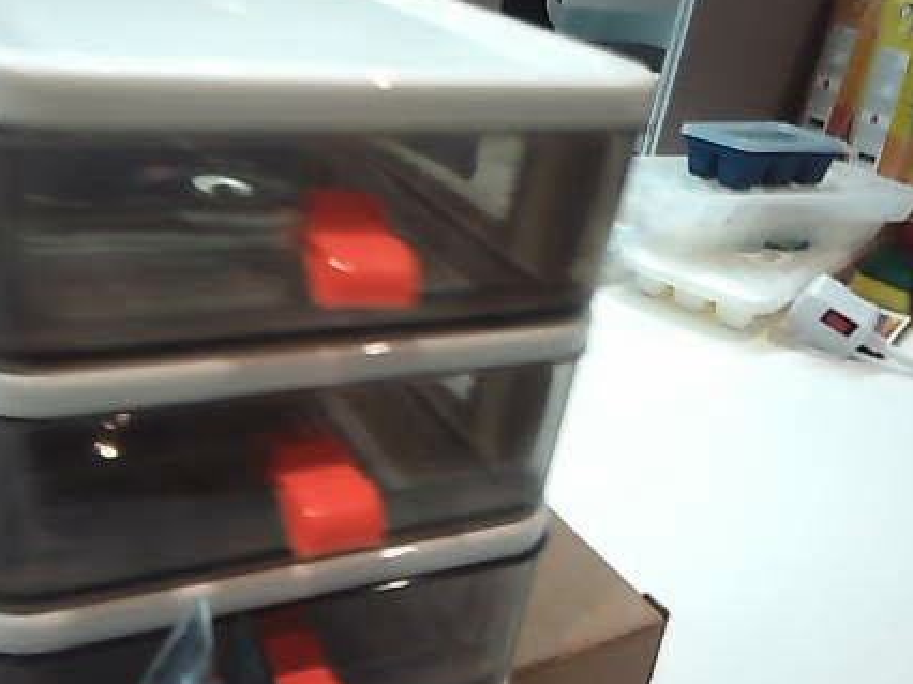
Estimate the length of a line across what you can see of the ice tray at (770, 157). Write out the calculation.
Physical size ≈ 12.2 cm
Opposite edges: (686, 155), (843, 155)
Apparent size = 843 − 686 = 157 px
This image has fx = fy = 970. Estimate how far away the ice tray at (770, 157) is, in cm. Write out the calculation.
Depth = focal length × physical size ÷ apparent size = 970 × 12.2 ÷ 157 = 75.4 cm
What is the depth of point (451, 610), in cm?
23.3
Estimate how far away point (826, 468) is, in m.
0.540
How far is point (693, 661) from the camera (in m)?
0.396
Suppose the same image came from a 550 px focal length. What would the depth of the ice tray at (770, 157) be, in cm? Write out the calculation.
Depth = focal length × physical size ÷ apparent size = 550 × 12.2 ÷ 157 = 42.7 cm
